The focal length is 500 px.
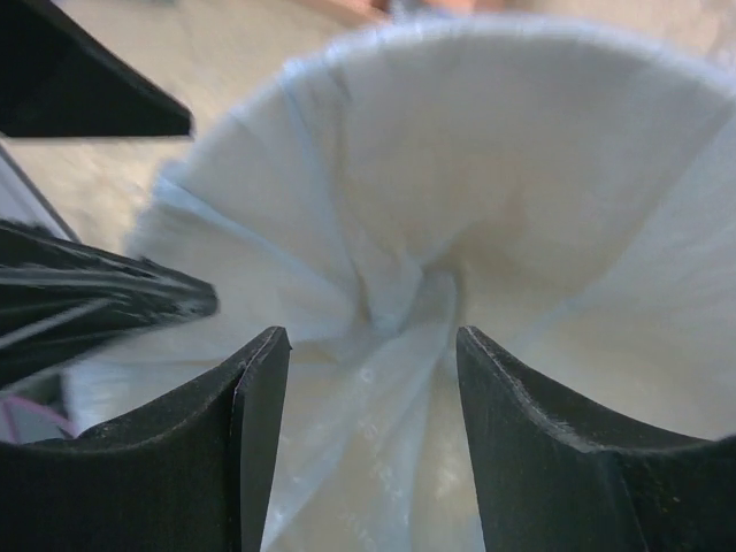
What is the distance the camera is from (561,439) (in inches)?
2.59

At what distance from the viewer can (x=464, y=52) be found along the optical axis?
0.490 ft

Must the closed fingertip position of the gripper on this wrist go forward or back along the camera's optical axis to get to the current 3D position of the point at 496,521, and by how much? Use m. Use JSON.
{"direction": "back", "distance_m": 0.050}

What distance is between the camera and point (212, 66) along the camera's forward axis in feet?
1.516

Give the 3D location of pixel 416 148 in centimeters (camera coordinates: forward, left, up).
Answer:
(19.5, -1.9, 4.9)

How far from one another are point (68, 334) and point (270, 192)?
0.082m

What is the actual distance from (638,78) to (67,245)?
0.162m

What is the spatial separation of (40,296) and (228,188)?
6.9cm

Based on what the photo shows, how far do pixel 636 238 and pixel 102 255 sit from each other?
0.185 m

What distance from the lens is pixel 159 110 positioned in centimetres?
20.3

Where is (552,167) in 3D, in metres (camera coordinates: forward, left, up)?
(0.188, -0.070, 0.041)

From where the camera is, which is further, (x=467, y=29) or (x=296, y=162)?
(x=296, y=162)

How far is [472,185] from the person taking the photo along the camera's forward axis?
0.216 meters

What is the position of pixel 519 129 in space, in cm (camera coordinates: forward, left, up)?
(17.6, -5.4, 5.2)

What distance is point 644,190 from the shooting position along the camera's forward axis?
0.169 meters

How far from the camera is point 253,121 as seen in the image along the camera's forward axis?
163 millimetres

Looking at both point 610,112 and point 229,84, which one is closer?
point 610,112

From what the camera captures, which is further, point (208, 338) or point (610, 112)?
point (208, 338)

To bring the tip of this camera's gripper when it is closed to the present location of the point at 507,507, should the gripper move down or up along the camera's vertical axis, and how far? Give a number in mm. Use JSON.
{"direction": "down", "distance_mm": 25}

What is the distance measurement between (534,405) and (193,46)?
19.30 inches

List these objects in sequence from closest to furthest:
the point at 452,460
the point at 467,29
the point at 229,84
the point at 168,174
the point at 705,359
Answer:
1. the point at 467,29
2. the point at 168,174
3. the point at 705,359
4. the point at 452,460
5. the point at 229,84

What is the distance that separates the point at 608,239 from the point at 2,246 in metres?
0.203

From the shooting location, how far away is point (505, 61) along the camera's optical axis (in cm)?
15.0

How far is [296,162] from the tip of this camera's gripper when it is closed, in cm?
7.4

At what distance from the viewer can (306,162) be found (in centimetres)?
18.8

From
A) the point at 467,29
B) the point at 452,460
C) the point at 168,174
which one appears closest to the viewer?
the point at 467,29

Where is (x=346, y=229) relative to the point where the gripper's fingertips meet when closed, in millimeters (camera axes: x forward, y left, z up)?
(85, 11, 39)
